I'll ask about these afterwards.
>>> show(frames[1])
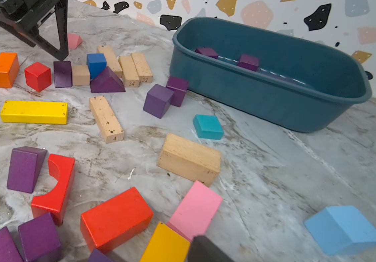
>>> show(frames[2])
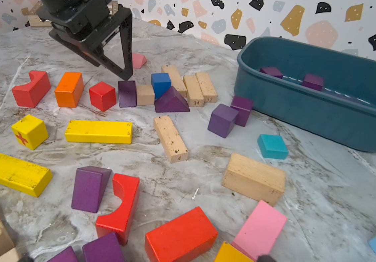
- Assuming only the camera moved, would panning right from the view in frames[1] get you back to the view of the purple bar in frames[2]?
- No.
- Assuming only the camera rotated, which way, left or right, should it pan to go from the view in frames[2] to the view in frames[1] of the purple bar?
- Right.
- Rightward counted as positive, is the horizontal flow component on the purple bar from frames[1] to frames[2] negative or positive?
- Positive.
